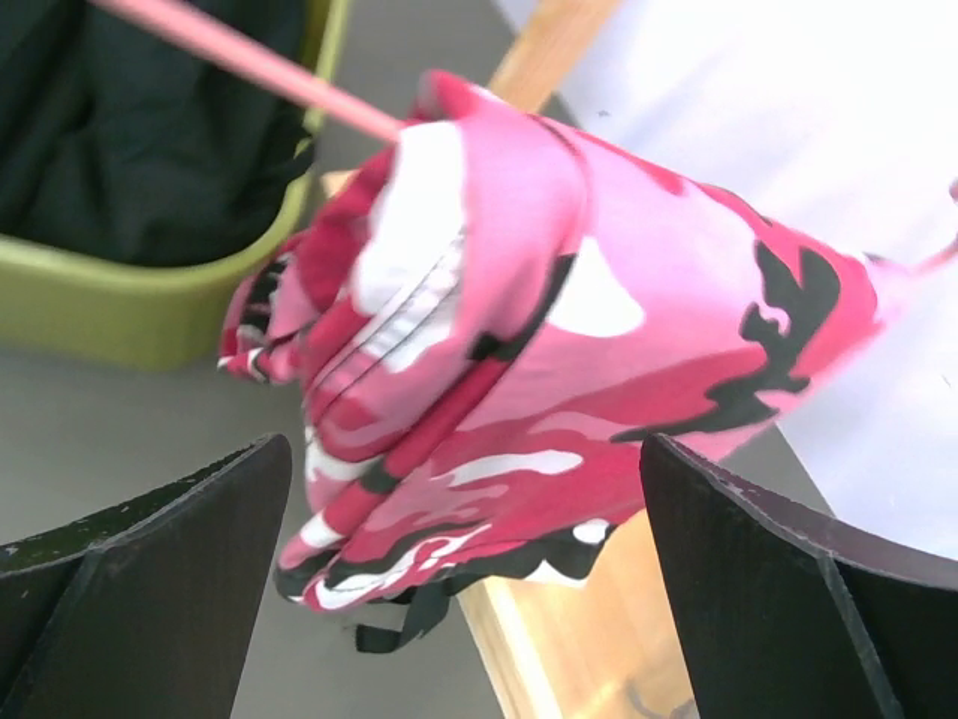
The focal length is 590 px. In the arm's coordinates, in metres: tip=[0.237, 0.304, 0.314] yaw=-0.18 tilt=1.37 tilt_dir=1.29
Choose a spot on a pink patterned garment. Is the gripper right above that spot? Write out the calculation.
Pink patterned garment: pixel (520, 300)
Where the gripper would land: (413, 479)
Gap right in the picture: about 0.004 m
Gap up in the picture: about 0.030 m
Picture right, in the arm's axes = (cos(yaw), sin(yaw)) = (cos(-0.18), sin(-0.18)) = (0.984, -0.179)
Picture up, in the arm's axes = (-sin(yaw), cos(yaw)) = (0.179, 0.984)
Move = gap right * picture right + gap up * picture up = 0.004 * (0.984, -0.179) + 0.030 * (0.179, 0.984) = (0.009, 0.029) m
Goal = tip + move = (0.237, 0.304) + (0.009, 0.029) = (0.246, 0.333) m
Distance to move = sqrt(0.009^2 + 0.029^2) = 0.030 m
Lined up (within 0.02 m)? 0.030 >= 0.02, so no
